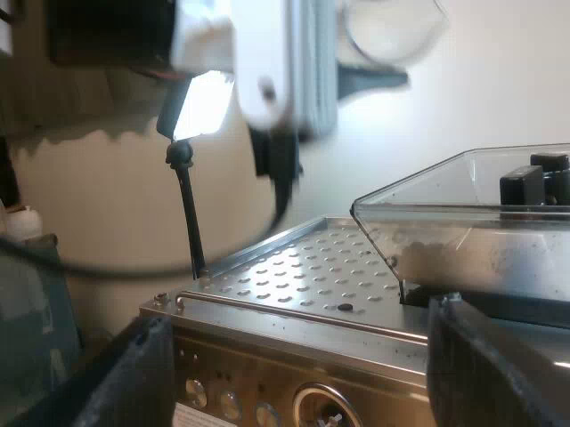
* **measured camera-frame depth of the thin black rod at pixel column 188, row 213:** 110.6 centimetres
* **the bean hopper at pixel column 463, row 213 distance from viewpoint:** 24.9 centimetres
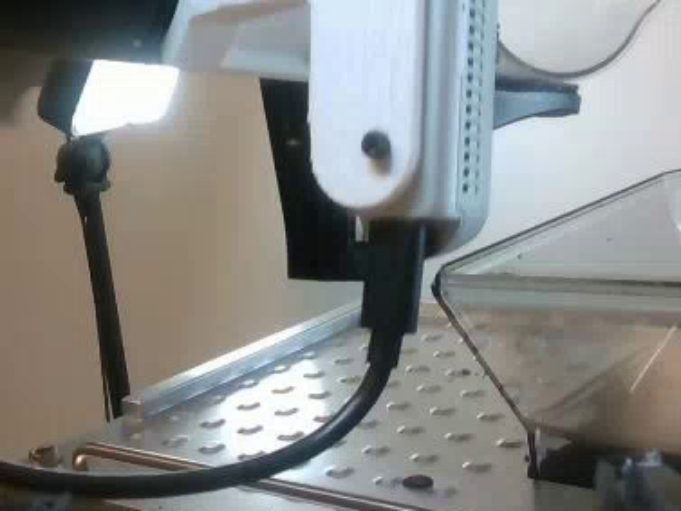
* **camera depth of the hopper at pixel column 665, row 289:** 25.2 centimetres
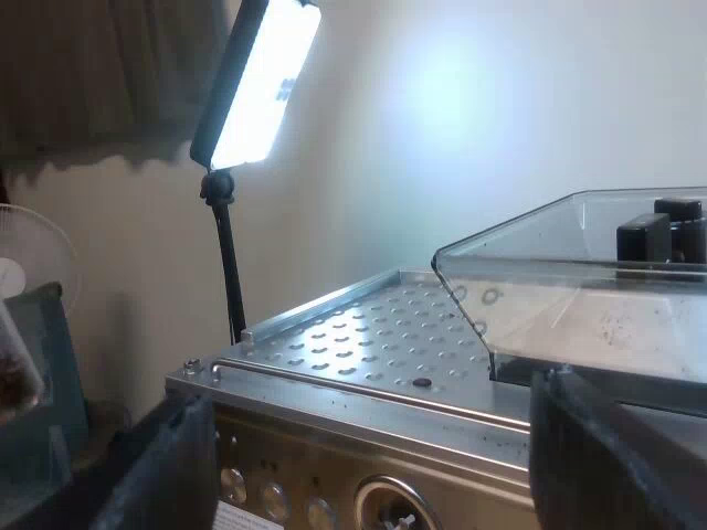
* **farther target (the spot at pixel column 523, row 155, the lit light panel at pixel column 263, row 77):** The spot at pixel column 523, row 155
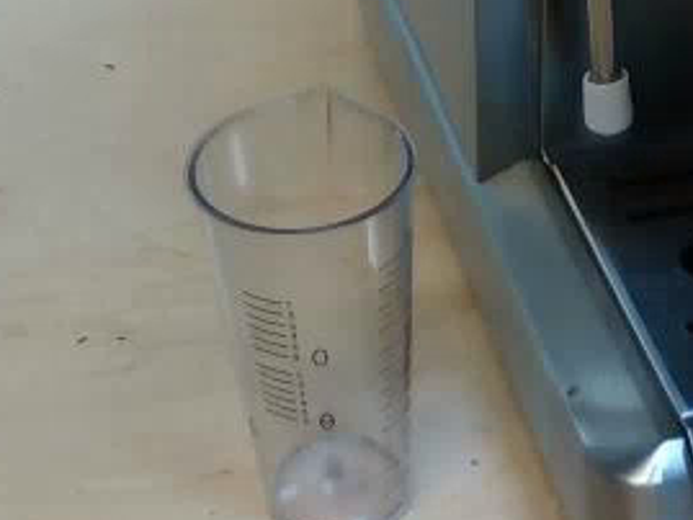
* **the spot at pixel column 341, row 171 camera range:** 38.4 centimetres
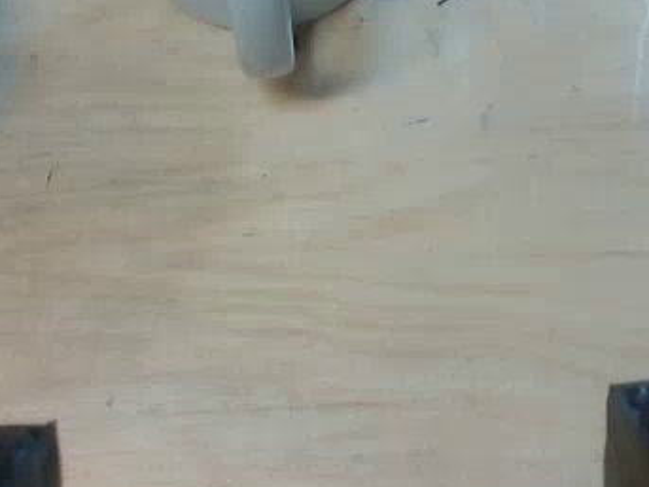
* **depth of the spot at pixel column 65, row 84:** 37.1 centimetres
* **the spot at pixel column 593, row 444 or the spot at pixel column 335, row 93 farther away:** The spot at pixel column 335, row 93
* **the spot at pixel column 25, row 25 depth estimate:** 38.8 centimetres
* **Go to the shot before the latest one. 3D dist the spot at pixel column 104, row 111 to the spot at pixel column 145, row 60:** 3.6 centimetres
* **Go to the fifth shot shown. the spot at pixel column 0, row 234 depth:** 34.2 centimetres
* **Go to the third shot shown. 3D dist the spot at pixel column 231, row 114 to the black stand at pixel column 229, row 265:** 31.8 centimetres
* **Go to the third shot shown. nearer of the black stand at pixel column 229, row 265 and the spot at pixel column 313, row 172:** The black stand at pixel column 229, row 265
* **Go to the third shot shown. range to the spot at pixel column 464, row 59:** 113.9 centimetres
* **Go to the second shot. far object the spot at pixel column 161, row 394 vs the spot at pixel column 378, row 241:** The spot at pixel column 161, row 394
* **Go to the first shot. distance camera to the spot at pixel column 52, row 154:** 195.8 centimetres
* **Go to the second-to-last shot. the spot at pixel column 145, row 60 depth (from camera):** 61.5 centimetres
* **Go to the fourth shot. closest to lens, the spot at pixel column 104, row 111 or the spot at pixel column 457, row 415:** The spot at pixel column 457, row 415
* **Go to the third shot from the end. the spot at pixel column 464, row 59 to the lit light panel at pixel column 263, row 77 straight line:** 42.4 centimetres
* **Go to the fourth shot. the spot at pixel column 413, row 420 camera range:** 45.4 centimetres
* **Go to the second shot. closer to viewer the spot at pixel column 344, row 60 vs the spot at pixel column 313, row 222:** The spot at pixel column 344, row 60
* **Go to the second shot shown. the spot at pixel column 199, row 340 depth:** 143.2 centimetres
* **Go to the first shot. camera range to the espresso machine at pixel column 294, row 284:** 34.6 centimetres
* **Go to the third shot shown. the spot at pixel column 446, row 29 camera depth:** 113.4 centimetres
